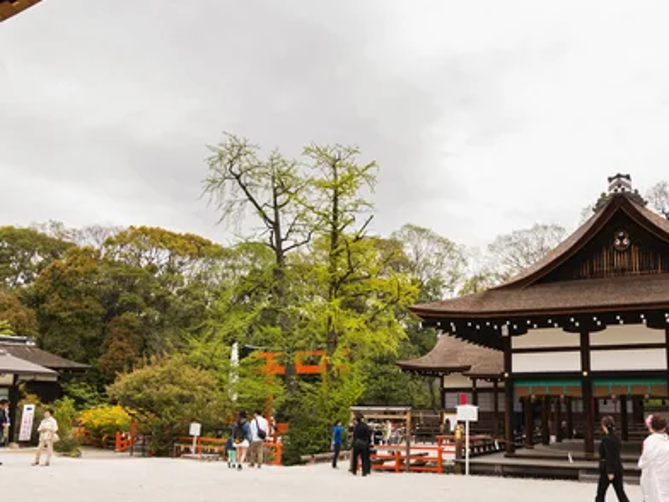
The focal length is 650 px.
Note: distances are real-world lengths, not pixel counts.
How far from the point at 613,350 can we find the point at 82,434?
23715 millimetres

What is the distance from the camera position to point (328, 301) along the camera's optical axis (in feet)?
81.3

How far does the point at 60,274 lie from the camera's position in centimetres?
4882

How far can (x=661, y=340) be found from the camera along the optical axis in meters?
16.7

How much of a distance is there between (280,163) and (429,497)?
15.3 m

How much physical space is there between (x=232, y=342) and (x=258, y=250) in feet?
23.7

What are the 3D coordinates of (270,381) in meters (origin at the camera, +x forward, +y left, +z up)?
(25.65, 2.42, -5.05)

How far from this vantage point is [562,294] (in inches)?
717

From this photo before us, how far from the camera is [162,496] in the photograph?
13154 mm

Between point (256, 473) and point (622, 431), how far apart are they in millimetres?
15684

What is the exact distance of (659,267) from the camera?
18126 millimetres

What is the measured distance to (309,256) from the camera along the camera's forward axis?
27578 mm

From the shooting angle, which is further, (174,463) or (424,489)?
(174,463)

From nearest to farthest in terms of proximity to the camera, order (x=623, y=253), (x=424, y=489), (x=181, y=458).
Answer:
1. (x=424, y=489)
2. (x=623, y=253)
3. (x=181, y=458)

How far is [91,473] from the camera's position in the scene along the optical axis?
17.5m

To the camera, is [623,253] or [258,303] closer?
[623,253]

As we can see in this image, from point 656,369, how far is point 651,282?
2.50 metres

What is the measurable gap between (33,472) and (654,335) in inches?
656

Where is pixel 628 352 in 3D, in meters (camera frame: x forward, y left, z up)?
(17.02, -8.03, -2.78)

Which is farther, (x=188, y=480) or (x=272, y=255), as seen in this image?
(x=272, y=255)

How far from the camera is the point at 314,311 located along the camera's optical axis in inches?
959

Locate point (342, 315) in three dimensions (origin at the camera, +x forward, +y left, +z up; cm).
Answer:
(2393, -32, -234)

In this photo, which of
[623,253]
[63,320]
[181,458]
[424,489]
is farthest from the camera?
[63,320]
